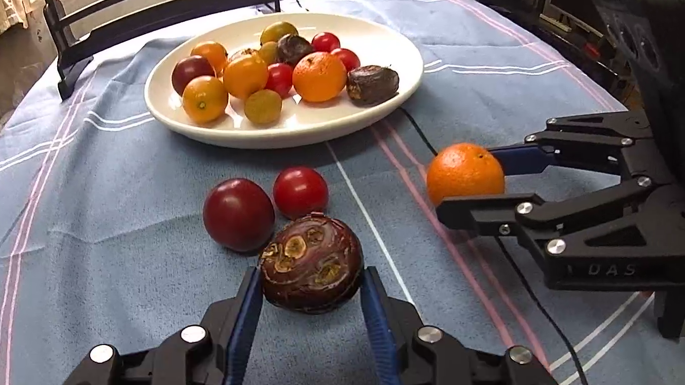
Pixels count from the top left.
Could you estimate how far the red tomato seen at <299, 189> is from the camera (centimetres)? A rough figure will do.
17
what's the real distance the dark brown fruit seen at <310, 267> to the red tomato seen at <299, 189>
Measure in centimetres. A rough figure will do.
7
Width of the dark brown fruit seen at <310, 267> please. Measure in centimetres. A rough figure will do.
4
